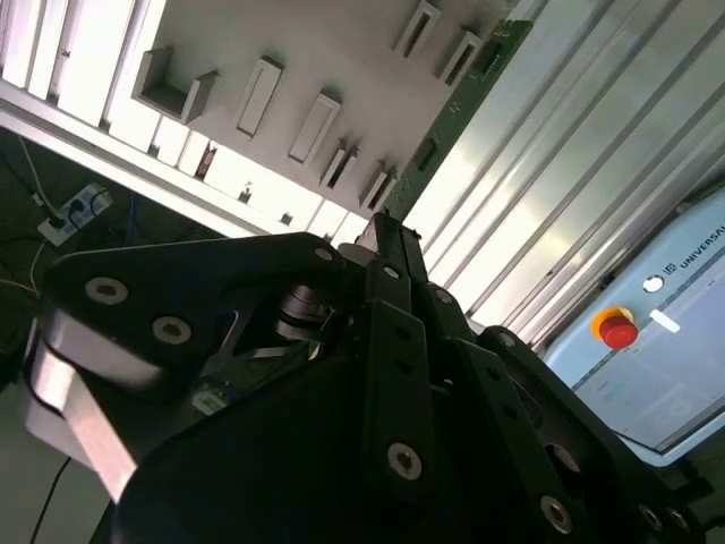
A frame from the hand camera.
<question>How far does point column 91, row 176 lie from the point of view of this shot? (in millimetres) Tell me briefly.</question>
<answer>Relative to the camera, point column 91, row 176 sits at a depth of 1212 mm.</answer>
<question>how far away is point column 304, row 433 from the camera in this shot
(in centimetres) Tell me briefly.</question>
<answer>The range from the camera to point column 304, row 433 is 7 cm.</answer>
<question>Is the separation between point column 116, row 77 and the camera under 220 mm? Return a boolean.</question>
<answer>false</answer>
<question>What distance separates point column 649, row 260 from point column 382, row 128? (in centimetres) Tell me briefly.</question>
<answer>Taking depth into account, point column 649, row 260 and point column 382, row 128 are 25 cm apart.</answer>
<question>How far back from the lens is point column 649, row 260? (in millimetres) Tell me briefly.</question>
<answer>The range from the camera to point column 649, row 260 is 375 mm.</answer>
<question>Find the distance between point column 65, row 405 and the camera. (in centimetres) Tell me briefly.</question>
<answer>Looking through the camera, point column 65, row 405 is about 7 cm away.</answer>
